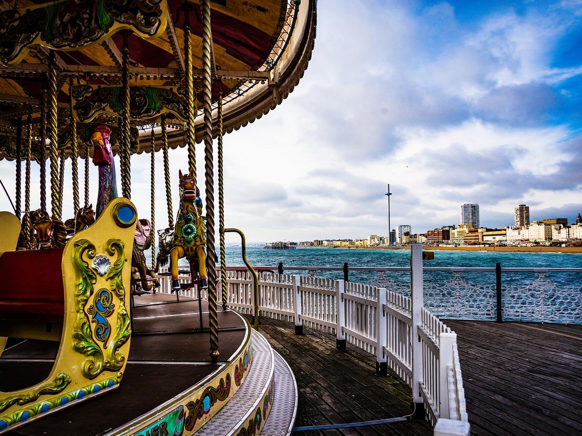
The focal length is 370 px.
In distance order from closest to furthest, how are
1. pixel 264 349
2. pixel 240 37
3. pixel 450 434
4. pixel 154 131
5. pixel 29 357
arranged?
pixel 450 434
pixel 29 357
pixel 264 349
pixel 240 37
pixel 154 131

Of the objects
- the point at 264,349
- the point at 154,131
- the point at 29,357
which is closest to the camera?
the point at 29,357

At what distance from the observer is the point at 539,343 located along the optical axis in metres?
5.69

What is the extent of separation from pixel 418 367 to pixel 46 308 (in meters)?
3.06

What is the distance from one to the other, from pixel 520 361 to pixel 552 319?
10.6 ft

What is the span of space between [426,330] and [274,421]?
1.51 m

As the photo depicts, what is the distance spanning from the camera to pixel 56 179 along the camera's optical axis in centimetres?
391

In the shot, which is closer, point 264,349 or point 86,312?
point 86,312

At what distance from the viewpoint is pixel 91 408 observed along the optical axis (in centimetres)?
192

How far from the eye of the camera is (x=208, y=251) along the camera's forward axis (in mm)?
2819

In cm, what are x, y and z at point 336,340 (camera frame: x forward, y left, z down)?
(587, -71, 194)

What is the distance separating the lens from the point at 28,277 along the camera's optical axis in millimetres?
2741

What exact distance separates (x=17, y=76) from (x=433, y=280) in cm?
3684

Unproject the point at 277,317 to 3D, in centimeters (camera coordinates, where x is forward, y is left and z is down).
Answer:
(777, 29, 209)

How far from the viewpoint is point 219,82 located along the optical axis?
6.05 m

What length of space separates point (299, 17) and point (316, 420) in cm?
533

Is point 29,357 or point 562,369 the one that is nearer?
point 29,357

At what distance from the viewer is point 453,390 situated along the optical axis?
2.16 meters

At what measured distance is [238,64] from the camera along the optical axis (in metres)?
6.67

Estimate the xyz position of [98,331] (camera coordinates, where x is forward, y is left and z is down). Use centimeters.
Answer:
(210, 110, 65)

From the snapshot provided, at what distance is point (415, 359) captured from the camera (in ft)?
11.5

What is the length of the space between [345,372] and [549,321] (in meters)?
5.13

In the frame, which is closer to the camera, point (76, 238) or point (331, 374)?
point (76, 238)
